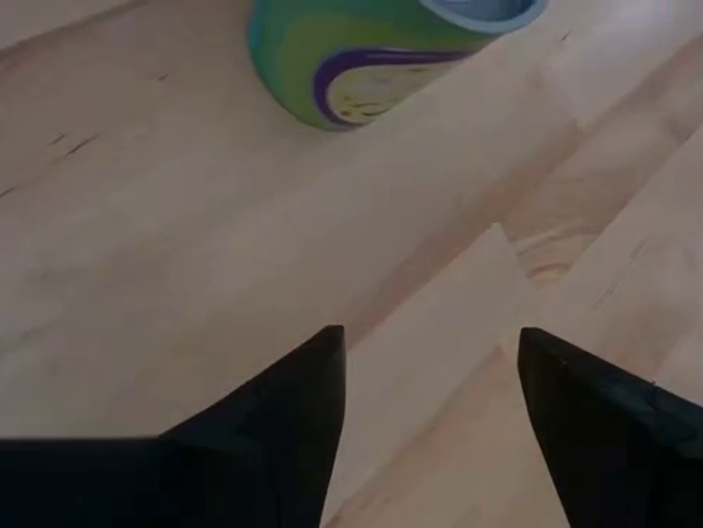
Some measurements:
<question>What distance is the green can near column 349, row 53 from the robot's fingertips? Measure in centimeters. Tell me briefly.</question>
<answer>About 8.3 cm from the green can near column 349, row 53.</answer>
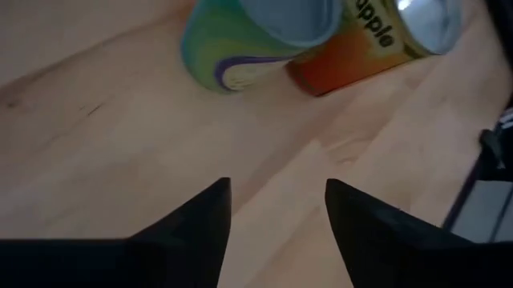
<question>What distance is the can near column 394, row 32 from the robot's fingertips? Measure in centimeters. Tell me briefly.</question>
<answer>About 10.6 cm from the can near column 394, row 32.</answer>
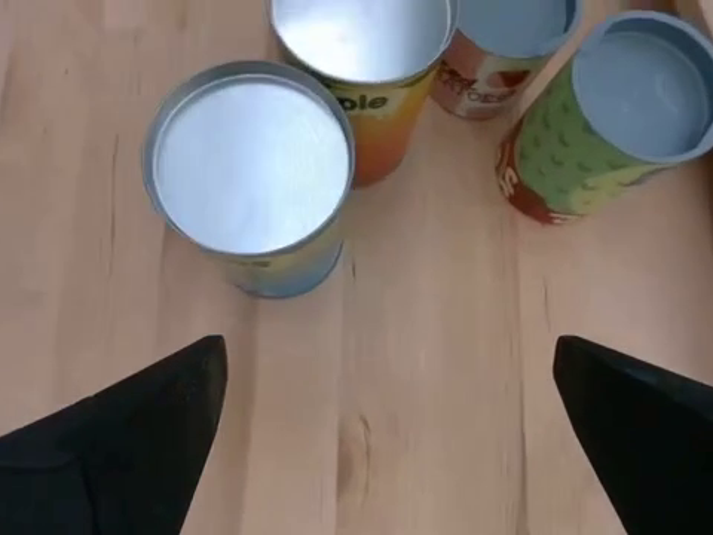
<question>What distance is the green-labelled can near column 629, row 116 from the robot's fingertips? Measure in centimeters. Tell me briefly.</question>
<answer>About 14.8 cm from the green-labelled can near column 629, row 116.</answer>
